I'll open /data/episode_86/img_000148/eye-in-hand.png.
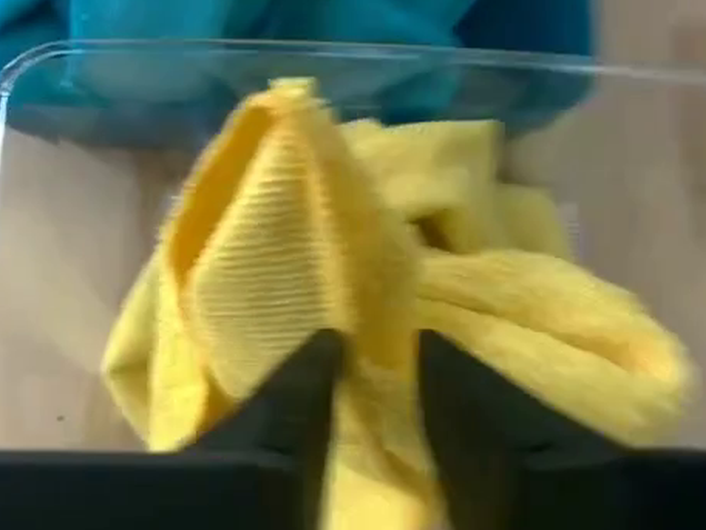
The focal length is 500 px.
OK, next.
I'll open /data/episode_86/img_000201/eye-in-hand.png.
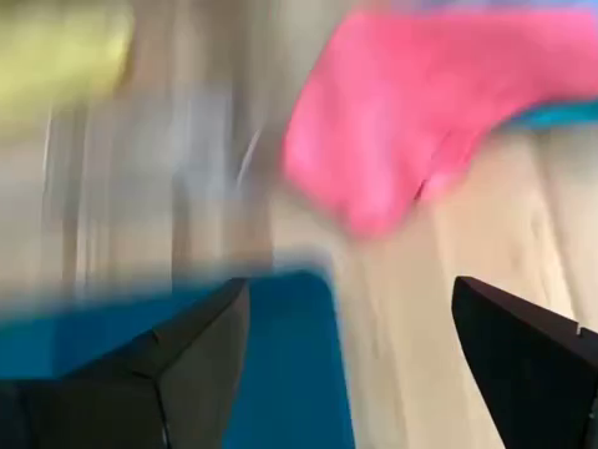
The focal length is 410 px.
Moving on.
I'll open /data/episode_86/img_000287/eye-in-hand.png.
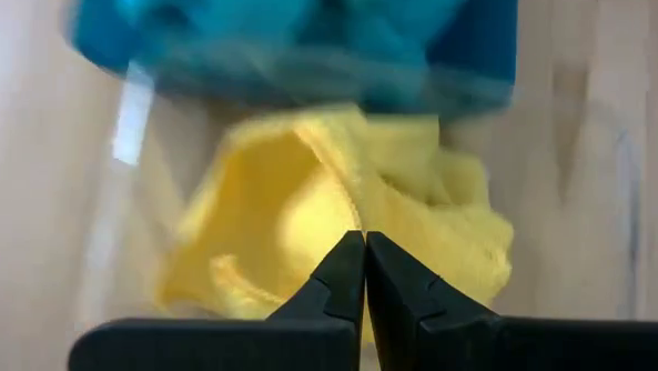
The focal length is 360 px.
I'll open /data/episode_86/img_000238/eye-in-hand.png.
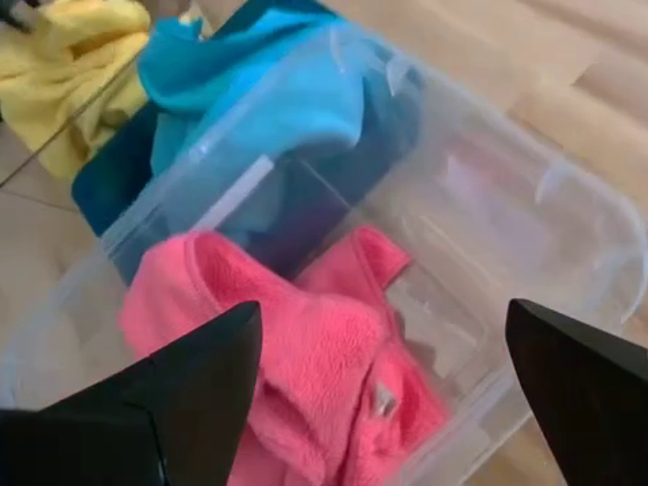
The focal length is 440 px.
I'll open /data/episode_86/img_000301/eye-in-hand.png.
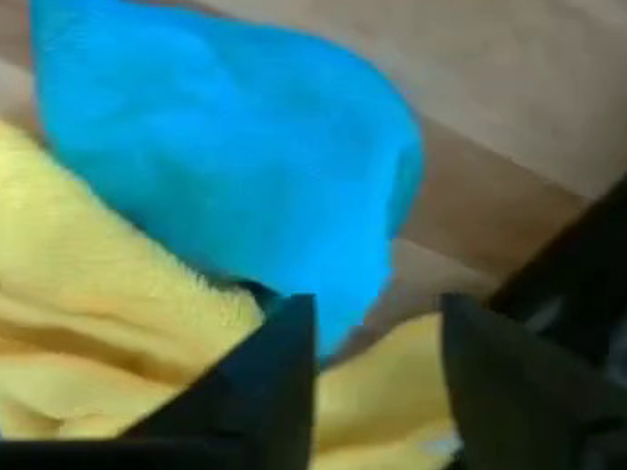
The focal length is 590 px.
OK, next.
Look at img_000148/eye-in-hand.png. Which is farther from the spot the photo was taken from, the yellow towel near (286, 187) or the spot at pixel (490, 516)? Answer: the yellow towel near (286, 187)
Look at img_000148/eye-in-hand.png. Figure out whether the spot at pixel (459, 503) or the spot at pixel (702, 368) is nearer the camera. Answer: the spot at pixel (459, 503)
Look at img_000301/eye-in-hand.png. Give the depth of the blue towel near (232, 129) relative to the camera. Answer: 163mm
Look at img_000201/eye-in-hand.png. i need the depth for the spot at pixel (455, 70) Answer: 313mm
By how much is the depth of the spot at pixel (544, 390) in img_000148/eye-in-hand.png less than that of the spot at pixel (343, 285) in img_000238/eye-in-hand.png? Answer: 204mm
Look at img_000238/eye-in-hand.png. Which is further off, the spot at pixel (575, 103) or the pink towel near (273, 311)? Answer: the spot at pixel (575, 103)
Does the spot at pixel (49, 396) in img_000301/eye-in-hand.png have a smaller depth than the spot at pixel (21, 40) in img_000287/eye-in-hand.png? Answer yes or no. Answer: yes
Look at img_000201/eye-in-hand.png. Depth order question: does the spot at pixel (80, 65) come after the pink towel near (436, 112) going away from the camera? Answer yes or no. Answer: yes
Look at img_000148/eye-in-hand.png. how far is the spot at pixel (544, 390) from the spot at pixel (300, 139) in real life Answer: 75mm
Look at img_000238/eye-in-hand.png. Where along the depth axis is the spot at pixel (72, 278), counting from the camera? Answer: 235mm
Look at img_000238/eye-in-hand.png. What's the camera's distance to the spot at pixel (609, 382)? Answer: 68mm
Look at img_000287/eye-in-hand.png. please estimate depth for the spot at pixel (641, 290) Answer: 282mm
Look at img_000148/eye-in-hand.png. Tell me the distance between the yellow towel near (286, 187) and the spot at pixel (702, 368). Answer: 242mm
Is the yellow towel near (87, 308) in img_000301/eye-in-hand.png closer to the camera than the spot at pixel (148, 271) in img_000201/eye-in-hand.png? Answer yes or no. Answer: yes
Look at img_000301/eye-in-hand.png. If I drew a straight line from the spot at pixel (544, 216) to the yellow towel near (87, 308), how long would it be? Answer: 141mm
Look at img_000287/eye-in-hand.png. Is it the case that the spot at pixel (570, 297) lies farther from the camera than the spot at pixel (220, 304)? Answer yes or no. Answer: yes
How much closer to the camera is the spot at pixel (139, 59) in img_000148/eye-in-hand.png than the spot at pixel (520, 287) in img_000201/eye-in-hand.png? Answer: 136mm
